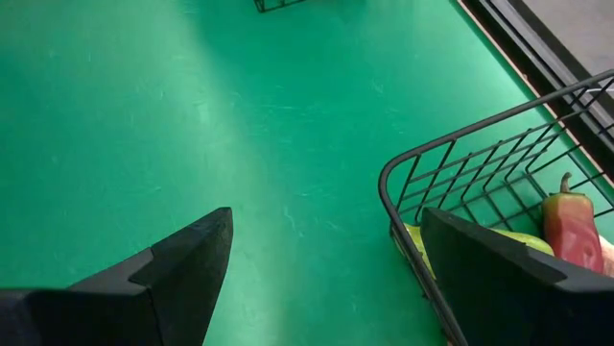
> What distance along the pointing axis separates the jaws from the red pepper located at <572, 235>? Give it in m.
0.118 m
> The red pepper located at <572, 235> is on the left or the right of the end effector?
Right
